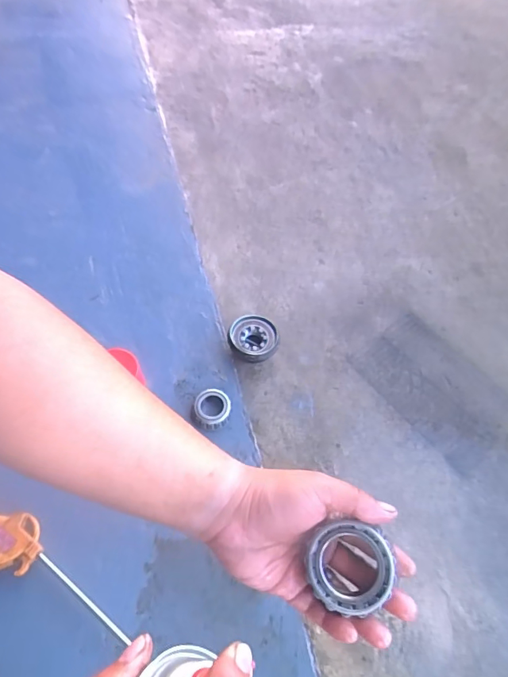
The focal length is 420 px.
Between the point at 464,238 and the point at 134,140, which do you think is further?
the point at 134,140

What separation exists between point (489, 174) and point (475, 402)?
1.662 ft

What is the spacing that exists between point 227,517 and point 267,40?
131.4cm

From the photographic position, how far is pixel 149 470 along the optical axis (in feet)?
0.93

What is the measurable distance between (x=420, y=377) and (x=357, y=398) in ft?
0.35

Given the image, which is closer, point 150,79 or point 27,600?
point 27,600

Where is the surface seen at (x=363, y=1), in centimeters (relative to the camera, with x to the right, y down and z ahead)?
(36.2, -111.5, 139.1)

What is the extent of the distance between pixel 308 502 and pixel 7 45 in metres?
1.37

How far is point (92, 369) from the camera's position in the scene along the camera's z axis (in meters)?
0.28

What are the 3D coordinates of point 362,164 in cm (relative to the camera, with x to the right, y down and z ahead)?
(23.0, -36.8, 88.9)

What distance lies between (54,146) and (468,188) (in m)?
0.84

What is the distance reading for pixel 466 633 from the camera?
44.5cm

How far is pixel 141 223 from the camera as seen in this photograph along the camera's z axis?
0.75 meters

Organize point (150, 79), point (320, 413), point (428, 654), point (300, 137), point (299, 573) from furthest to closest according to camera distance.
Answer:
point (150, 79)
point (300, 137)
point (320, 413)
point (428, 654)
point (299, 573)

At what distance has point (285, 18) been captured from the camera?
52.88 inches

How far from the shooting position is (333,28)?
1.25 m

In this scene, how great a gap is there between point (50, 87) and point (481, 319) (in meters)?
1.05

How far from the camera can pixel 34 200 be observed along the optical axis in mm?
798

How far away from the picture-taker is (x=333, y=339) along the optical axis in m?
0.64

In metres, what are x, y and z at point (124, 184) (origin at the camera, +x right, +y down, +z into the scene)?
(-0.251, -0.300, 0.817)

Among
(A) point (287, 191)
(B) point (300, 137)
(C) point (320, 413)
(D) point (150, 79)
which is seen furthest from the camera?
(D) point (150, 79)

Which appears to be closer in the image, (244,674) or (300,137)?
(244,674)

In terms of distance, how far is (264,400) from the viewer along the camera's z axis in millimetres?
580
